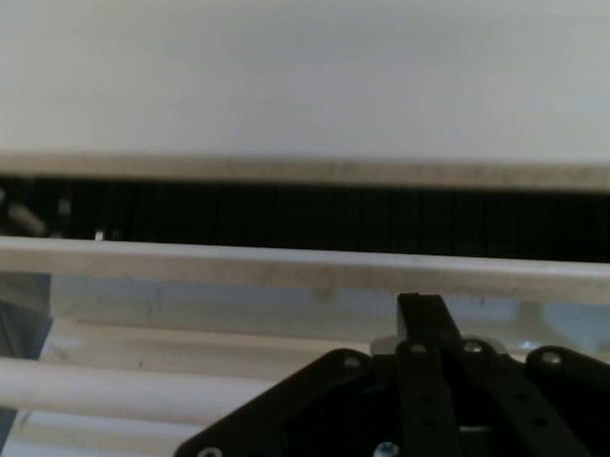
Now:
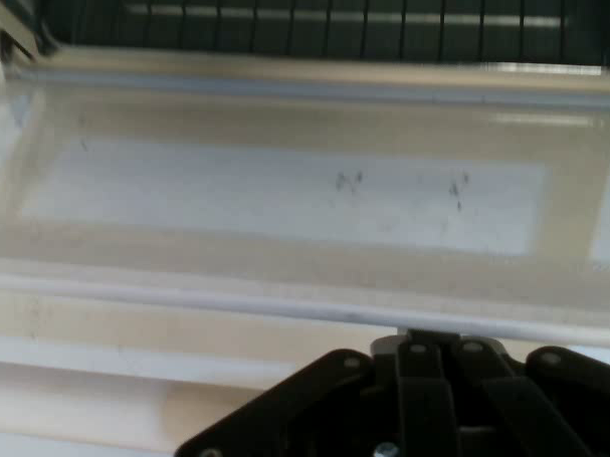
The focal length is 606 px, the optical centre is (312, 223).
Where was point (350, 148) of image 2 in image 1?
hidden
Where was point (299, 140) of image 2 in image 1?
hidden
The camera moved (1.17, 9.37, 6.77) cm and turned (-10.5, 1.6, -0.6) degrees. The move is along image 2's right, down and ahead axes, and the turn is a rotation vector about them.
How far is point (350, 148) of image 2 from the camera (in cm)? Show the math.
Match in image 1: hidden, so can't triangulate
Depth ≈ 42.2 cm
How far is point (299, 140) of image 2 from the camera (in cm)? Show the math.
Match in image 1: hidden, so can't triangulate
Depth ≈ 42.4 cm
